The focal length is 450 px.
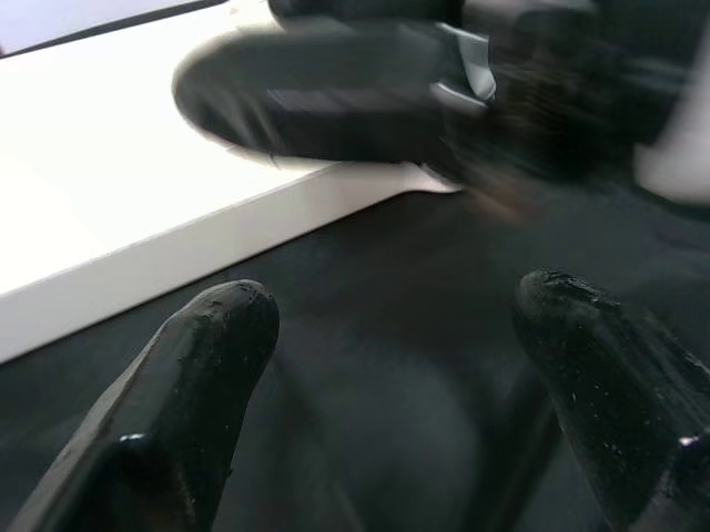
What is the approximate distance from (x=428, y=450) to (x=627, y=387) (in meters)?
0.097

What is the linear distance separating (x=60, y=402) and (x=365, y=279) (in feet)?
0.415

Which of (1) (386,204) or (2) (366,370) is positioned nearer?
(2) (366,370)

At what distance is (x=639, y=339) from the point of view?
6.6 centimetres

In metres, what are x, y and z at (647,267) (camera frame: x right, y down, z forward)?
(0.124, 0.001, 0.193)

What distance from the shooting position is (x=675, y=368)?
6.2 cm

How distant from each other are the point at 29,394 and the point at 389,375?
137mm

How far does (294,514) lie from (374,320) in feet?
0.249

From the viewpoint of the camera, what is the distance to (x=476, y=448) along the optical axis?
0.150m

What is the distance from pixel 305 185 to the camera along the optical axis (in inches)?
7.84

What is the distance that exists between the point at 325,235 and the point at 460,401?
103 millimetres

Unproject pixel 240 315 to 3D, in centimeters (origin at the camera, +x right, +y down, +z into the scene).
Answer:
(-2.1, 0.9, 8.1)

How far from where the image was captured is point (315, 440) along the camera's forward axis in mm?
155

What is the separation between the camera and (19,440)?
0.521ft

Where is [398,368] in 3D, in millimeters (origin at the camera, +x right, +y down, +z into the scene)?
(15, 39, 170)

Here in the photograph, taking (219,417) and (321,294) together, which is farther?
(321,294)

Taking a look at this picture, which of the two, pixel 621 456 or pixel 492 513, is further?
pixel 492 513

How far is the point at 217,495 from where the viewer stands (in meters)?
0.069

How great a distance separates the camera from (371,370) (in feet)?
0.560

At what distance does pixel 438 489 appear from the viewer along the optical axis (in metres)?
0.143

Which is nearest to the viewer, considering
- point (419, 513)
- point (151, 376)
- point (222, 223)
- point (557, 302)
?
point (151, 376)

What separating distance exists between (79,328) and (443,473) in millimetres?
154

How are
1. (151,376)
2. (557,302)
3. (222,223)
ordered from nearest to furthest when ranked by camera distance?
1. (151,376)
2. (557,302)
3. (222,223)
